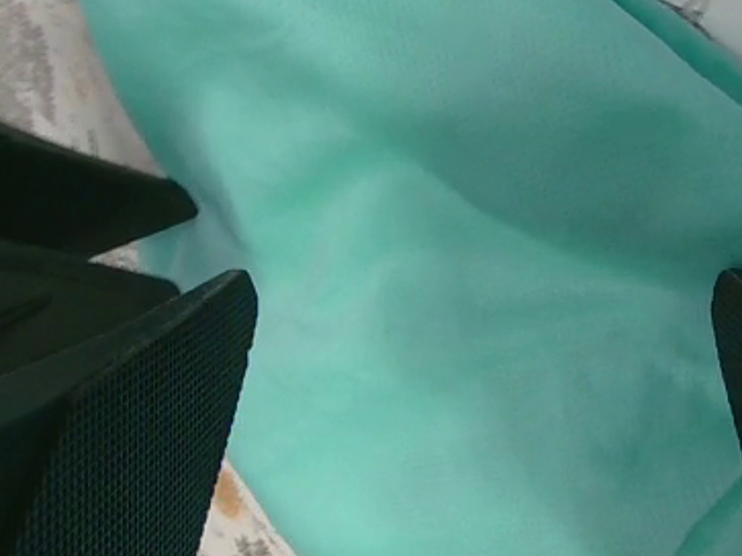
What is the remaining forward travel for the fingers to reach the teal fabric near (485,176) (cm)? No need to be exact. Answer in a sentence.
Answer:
The axial distance from the jaws to the teal fabric near (485,176) is 3cm.
